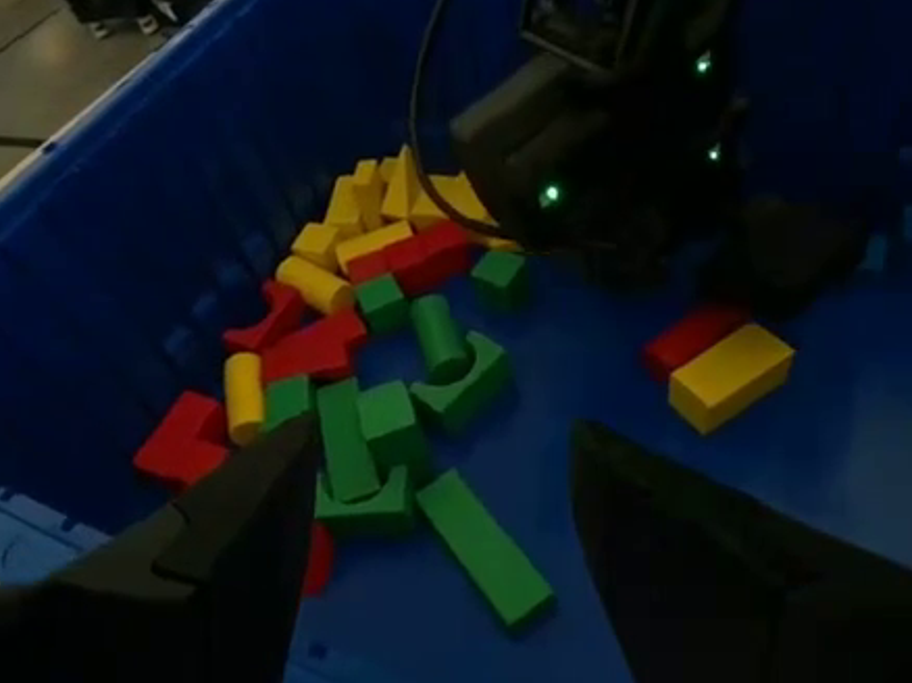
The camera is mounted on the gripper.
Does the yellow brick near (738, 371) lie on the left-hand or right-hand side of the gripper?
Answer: right
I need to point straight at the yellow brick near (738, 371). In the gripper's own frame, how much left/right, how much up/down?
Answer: right by 18.5 cm; down by 9.4 cm
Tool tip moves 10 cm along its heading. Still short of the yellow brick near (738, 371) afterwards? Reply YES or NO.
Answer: YES
